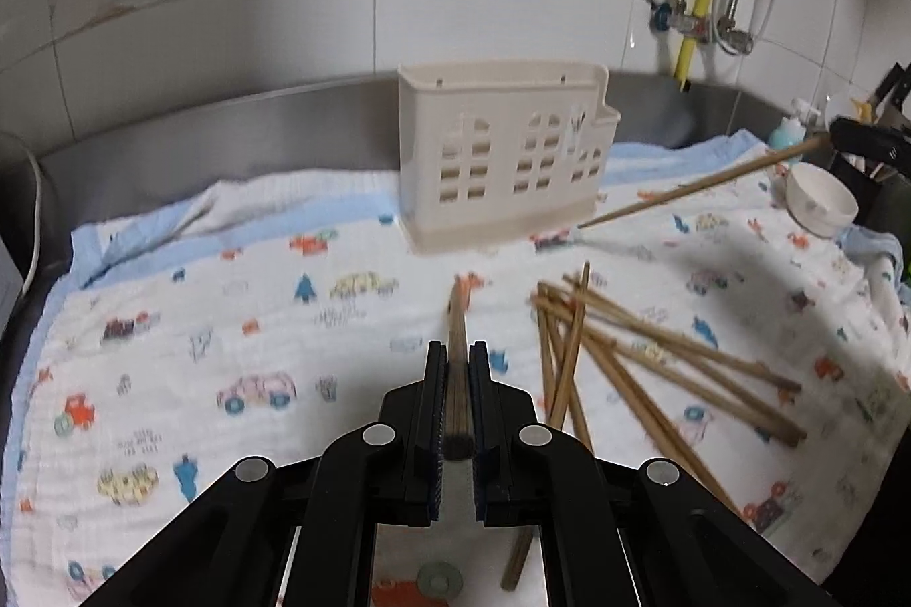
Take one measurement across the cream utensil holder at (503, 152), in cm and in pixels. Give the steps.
Real size: about 15.7 cm
Opposite edges: (507, 60), (512, 240)
Apparent size = sqrt((512 - 507)^2 + (240 - 60)^2) = 180 px
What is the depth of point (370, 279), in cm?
31.0
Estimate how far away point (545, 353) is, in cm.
26.3
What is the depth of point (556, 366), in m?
0.258
